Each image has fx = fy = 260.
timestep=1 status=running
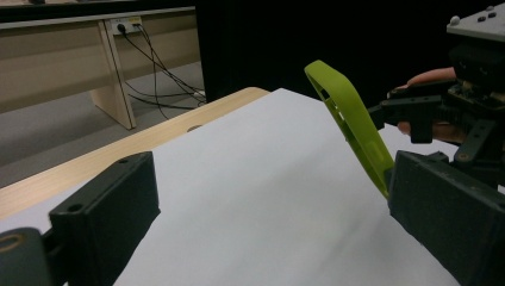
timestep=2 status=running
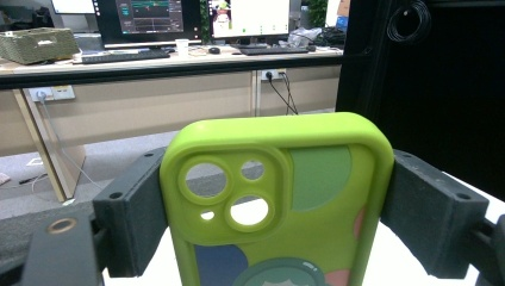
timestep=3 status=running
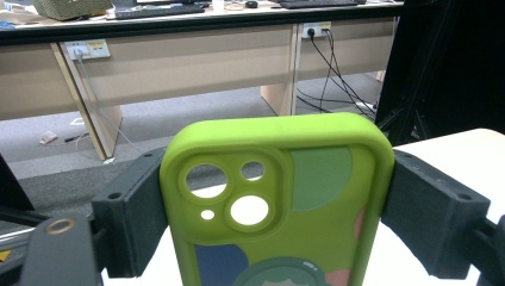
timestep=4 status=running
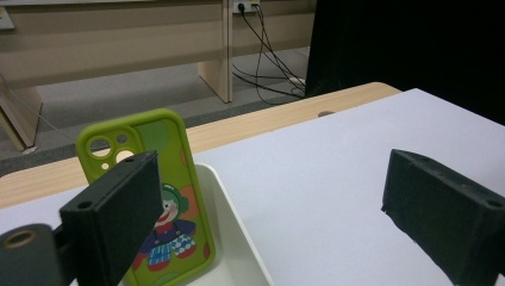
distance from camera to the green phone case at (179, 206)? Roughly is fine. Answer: About 22 cm
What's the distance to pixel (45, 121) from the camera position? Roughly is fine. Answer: About 164 cm
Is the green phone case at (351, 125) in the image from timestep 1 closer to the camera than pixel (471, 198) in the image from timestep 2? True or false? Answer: False
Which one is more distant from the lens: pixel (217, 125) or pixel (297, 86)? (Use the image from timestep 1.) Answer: Pixel (297, 86)
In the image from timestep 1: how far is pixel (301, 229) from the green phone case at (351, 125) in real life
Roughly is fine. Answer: About 18 cm
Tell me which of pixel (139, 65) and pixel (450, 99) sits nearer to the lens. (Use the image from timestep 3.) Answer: Pixel (450, 99)
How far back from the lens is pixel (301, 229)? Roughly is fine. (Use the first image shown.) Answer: About 30 cm
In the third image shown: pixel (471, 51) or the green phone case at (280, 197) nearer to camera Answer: The green phone case at (280, 197)
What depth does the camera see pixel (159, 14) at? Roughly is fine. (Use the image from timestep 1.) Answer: About 153 cm
